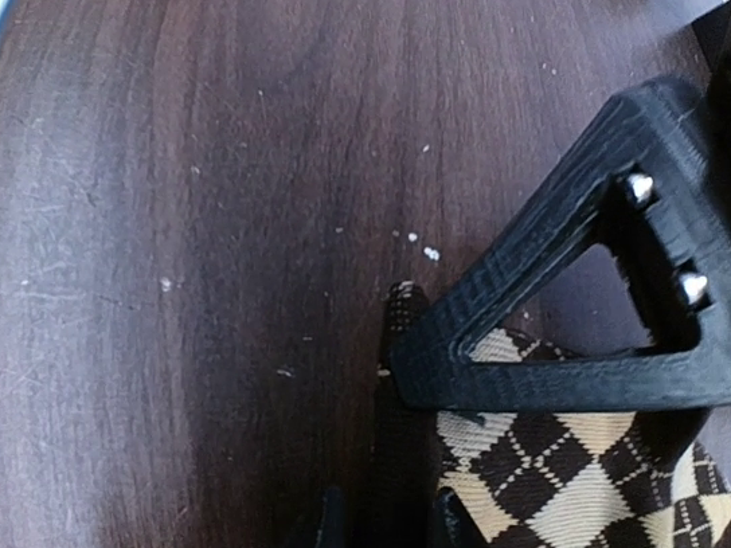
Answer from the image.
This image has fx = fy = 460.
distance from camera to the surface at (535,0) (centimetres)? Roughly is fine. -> 18 cm.
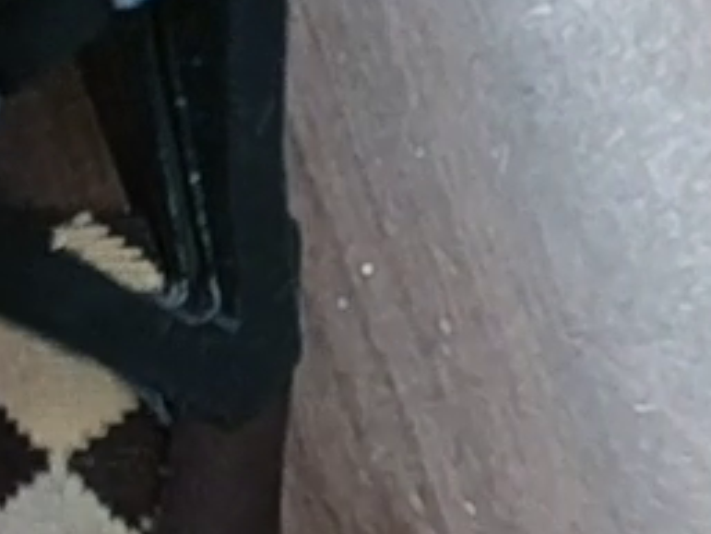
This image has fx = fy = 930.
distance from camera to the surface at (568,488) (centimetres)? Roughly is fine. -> 14 cm.
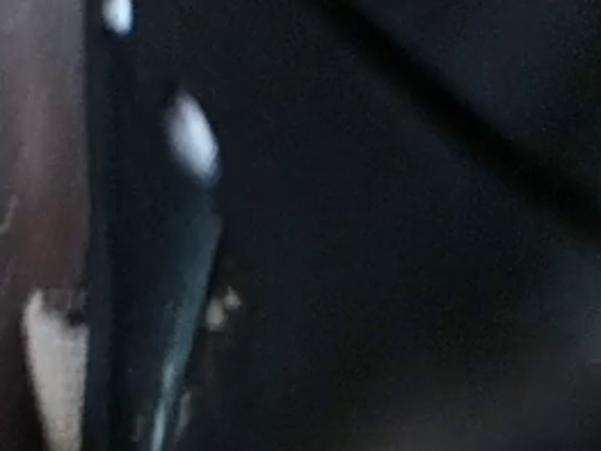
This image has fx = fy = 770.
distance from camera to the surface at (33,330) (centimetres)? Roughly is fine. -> 10 cm.
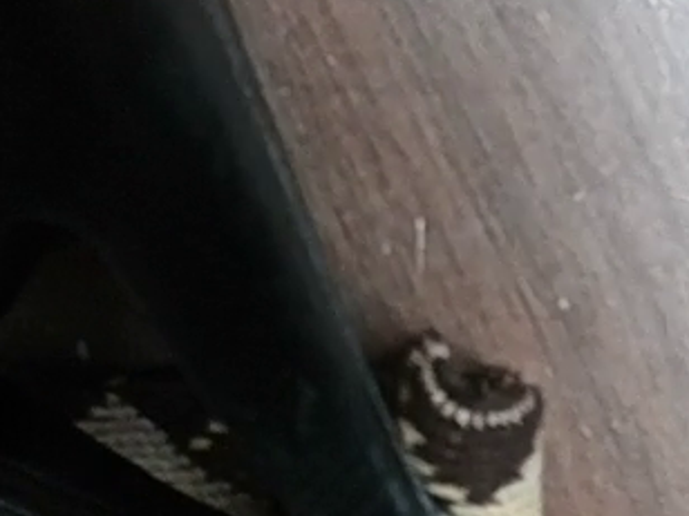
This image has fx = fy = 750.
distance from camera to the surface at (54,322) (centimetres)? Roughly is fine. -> 11 cm.
